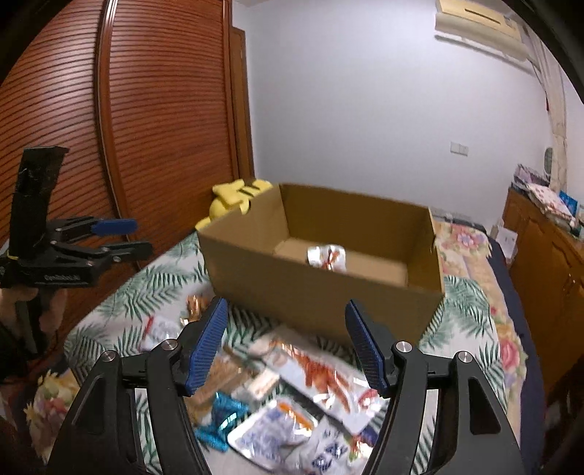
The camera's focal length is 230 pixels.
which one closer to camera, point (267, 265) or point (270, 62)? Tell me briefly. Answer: It's point (267, 265).
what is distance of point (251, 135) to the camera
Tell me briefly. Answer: 206.6 cm from the camera.
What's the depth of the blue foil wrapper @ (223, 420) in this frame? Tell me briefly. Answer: 16.9 cm or so.
